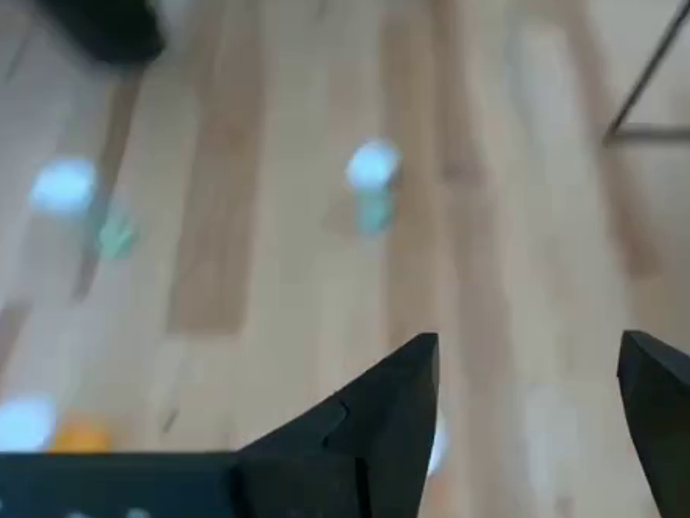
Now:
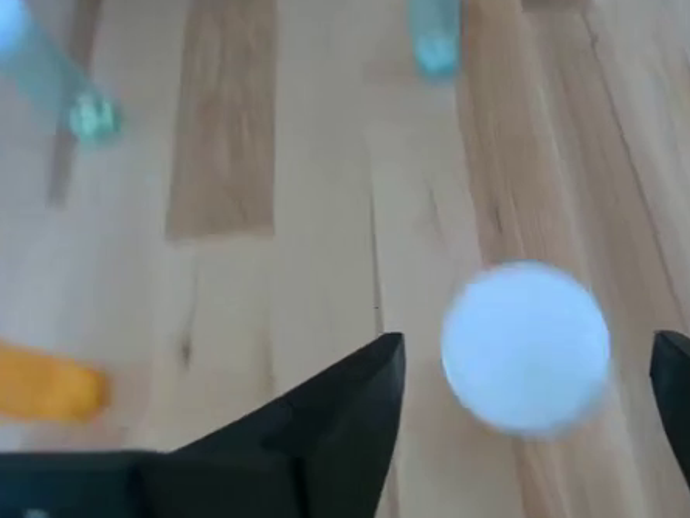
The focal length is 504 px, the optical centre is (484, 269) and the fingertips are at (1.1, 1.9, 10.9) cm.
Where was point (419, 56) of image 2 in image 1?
[360, 214]
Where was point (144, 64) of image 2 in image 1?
[157, 194]
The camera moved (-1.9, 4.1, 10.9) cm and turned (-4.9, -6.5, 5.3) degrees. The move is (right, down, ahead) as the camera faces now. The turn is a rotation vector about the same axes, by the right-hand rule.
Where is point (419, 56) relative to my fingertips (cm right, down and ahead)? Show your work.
Match in image 1: (360, 214)
Lens distortion: small
With the camera's turn undone = (360, 214) rotated by (4.9, 6.5, -5.3) degrees = (412, 181)
Disparity in y = 181 - 56 = 125 px
Pixels from centre = 181 - 269 = -88 px
Depth = (focal length × move down - pixels from centre × move ahead) / disparity = (504 × 4.1 - (-88) × 10.9) / 125 = (2066.4 - (-959.2)) / 125 = 3025.6 / 125 = 24.2 cm
Right of the camera = (x - centre x) × depth / focal length = (419 - 484) × 24.2 / 504 = -3.1 cm
Down from the camera = (y - centre y) × depth / focal length = (56 - 269) × 24.2 / 504 = -10.2 cm
Offset = (right, down, depth) - fingertips = (-3.1, -10.2, 24.2) - (1.1, 1.9, 10.9) = (-4.2, -12.1, 13.3) cm
Is that point where the fingertips would close? no
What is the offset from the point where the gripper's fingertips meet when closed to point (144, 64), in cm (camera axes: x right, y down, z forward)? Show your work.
Match in image 1: (157, 194)
Lens distortion: small
With the camera's turn undone = (157, 194) rotated by (4.9, 6.5, -5.3) degrees = (222, 182)
Disparity in y = 182 - 64 = 118 px
Pixels from centre = 182 - 269 = -87 px
Depth = (focal length × move down - pixels from centre × move ahead) / disparity = (504 × 4.1 - (-87) × 10.9) / 118 = (2066.4 - (-948.3)) / 118 = 3014.7 / 118 = 25.5 cm
Right of the camera ≈ -17.4 cm
Down from the camera ≈ -10.6 cm
Offset = (right, down, depth) - fingertips = (-17.4, -10.6, 25.5) - (1.1, 1.9, 10.9) = (-18.5, -12.5, 14.6) cm
Is that point where the fingertips would close? no
